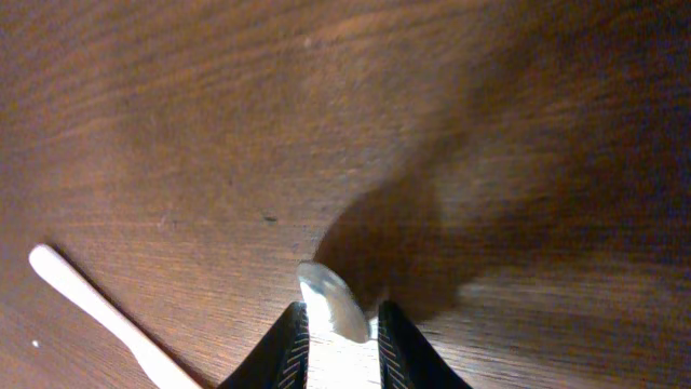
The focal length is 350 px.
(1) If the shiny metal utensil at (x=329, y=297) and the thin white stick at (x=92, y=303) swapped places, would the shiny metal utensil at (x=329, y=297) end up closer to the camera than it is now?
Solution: no
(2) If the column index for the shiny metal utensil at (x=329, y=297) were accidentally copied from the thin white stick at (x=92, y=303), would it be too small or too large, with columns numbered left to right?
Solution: too small
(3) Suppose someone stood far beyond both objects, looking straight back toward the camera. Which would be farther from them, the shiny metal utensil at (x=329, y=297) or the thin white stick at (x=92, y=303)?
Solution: the shiny metal utensil
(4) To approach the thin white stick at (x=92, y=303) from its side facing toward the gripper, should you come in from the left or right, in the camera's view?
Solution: right
